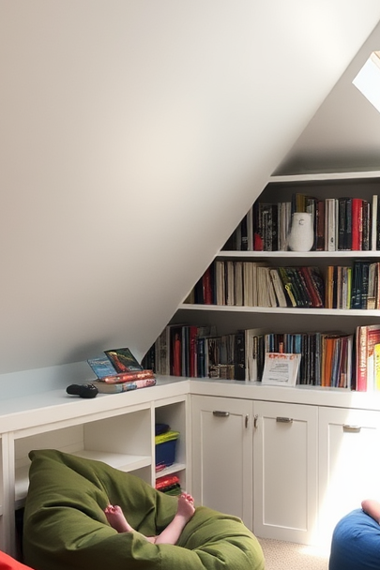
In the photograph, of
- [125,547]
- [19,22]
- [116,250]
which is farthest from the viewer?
[116,250]

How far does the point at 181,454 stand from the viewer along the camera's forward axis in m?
5.38

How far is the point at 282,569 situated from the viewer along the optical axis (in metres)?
4.64

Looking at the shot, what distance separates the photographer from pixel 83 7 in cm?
312

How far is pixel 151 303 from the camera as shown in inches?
207

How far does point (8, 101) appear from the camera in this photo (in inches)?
127

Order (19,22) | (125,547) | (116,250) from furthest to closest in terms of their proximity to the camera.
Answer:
(116,250)
(125,547)
(19,22)

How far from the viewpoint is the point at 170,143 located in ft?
13.6

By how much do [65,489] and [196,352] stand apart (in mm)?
1635

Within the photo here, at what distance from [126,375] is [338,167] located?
163cm

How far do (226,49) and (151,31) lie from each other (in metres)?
0.52

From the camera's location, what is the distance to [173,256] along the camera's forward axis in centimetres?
504

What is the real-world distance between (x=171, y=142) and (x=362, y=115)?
51.0 inches

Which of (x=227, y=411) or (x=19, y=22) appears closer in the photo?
(x=19, y=22)

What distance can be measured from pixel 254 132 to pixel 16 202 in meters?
1.48

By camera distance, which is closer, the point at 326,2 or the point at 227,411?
the point at 326,2

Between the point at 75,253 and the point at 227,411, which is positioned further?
the point at 227,411

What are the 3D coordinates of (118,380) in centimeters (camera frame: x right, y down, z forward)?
(-34, 46, 484)

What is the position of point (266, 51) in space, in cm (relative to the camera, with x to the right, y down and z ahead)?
(32, -96, 416)

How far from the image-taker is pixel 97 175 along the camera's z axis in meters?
3.92

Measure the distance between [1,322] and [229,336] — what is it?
1590mm

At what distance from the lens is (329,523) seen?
4936 millimetres

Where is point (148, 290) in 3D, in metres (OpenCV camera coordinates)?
(-0.21, 0.03, 5.11)
